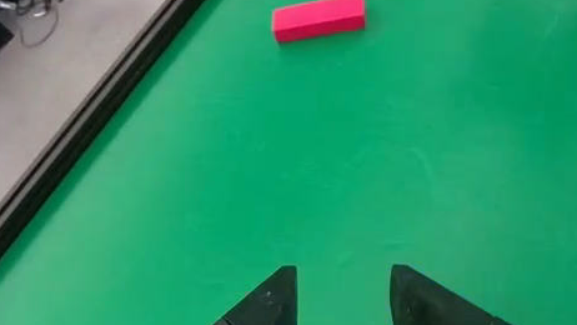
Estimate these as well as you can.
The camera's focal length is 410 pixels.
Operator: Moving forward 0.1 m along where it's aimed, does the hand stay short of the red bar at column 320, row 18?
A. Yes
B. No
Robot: A
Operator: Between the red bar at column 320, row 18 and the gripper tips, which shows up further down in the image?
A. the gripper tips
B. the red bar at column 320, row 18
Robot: A
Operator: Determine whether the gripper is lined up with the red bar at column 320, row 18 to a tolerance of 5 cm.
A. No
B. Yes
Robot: A
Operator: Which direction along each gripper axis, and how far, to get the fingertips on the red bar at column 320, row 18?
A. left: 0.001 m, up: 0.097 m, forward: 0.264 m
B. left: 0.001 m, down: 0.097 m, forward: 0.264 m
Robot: A
